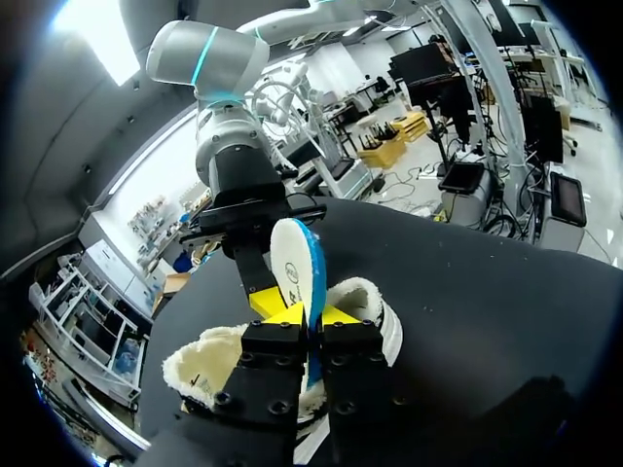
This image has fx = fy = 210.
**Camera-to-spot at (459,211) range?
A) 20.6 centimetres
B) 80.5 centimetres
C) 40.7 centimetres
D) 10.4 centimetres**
B

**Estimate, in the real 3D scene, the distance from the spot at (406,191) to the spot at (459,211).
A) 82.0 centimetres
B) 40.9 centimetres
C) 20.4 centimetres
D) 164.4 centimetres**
A

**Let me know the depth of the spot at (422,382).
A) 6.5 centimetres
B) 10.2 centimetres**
B

